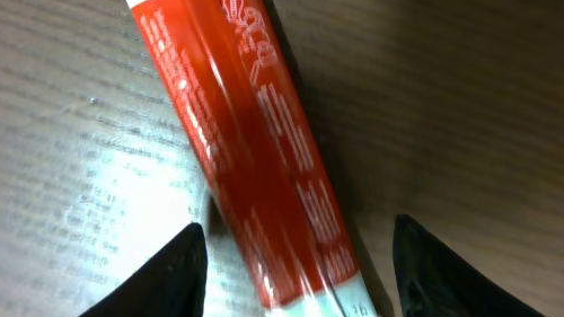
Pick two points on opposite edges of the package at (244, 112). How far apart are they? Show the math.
Actual size ≈ 2.7 cm
Edge pixels: (190, 137), (295, 90)
Size in pixels = √((295 - 190)² + (137 - 90)²) = 115 px
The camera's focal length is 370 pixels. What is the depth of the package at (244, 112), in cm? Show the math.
Depth = focal length × actual size / size in pixels = 370 × 2.7 / 115 = 8.7 cm
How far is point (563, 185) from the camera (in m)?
0.10
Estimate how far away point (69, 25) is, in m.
0.09
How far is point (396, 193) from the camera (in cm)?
10.3
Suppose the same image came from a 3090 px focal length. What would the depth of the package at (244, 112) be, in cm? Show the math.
Depth = focal length × actual size / size in pixels = 3090 × 2.7 / 115 = 72.5 cm
